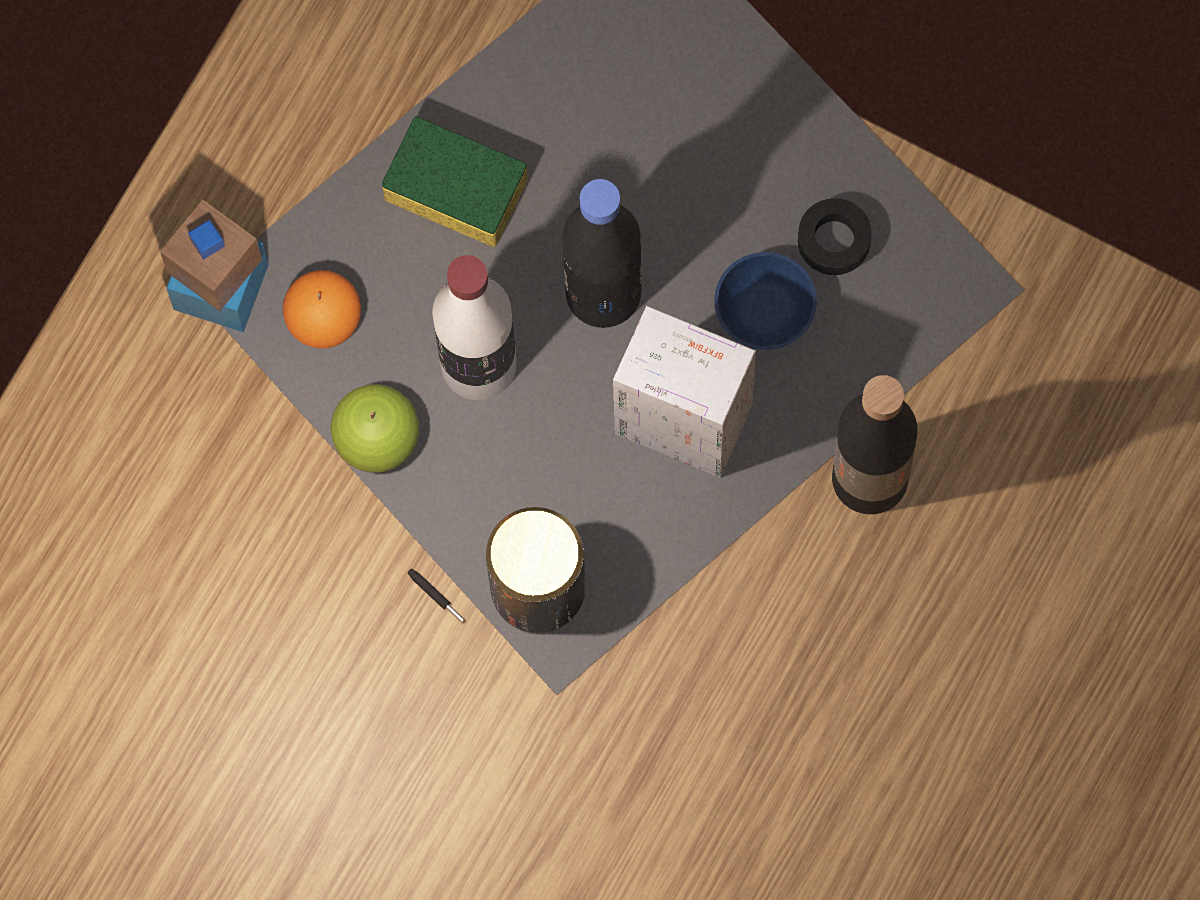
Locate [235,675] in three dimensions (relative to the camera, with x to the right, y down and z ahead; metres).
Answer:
(-0.282, 0.175, 3.683)

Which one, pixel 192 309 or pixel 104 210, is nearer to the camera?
pixel 192 309

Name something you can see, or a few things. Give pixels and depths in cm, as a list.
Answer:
- plug (433, 593): 369.0 cm

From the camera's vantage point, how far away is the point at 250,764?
3.66 metres

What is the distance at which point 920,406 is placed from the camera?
3.73 metres

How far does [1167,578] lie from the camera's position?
3.69m

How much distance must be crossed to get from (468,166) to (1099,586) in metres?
0.59

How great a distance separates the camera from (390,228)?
12.395 ft

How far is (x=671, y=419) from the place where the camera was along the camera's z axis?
142.50 inches

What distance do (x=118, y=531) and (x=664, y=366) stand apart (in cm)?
46.2

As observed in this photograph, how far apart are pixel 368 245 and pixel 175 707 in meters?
0.40

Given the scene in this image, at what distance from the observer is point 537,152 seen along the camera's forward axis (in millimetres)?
3794

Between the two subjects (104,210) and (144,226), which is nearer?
(144,226)

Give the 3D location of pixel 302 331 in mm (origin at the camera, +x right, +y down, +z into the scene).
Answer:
(-232, -93, 3710)

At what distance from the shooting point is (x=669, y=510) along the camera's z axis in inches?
146.17

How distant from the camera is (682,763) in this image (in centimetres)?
366.0

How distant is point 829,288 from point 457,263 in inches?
14.58
